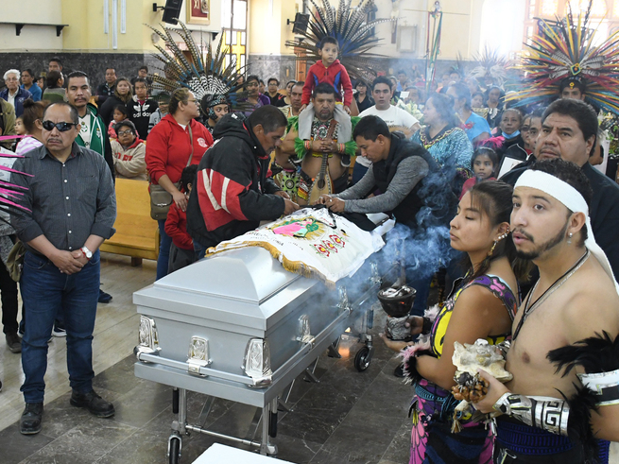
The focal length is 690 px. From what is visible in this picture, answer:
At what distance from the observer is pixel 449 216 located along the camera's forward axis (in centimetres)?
531

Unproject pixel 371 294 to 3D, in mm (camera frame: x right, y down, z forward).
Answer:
(434, 439, 4943)

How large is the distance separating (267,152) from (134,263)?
3.27 metres

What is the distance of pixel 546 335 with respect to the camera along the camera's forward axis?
2.08 m

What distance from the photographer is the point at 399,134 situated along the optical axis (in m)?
4.99

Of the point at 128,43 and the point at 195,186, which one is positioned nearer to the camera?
the point at 195,186

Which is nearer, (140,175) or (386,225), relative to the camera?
(386,225)

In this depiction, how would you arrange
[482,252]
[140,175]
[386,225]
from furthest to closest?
[140,175]
[386,225]
[482,252]

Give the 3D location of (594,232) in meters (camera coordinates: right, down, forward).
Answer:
(1.24, 0.00, 3.17)

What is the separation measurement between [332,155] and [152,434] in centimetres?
258

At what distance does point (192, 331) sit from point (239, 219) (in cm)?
102

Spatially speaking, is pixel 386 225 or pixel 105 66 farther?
pixel 105 66

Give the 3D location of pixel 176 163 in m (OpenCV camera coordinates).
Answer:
(-1.02, -0.52, 5.25)

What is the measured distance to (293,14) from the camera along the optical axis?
18.9 meters

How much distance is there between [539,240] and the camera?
2.08 m

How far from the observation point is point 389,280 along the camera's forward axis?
5.31 metres

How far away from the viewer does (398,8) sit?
23050 mm

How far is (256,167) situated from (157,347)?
1.32 meters

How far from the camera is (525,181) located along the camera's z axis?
2.12 metres

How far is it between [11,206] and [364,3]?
5.32 metres

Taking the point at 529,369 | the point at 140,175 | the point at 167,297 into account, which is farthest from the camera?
the point at 140,175

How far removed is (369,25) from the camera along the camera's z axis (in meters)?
7.28

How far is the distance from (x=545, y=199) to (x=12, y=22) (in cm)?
1276
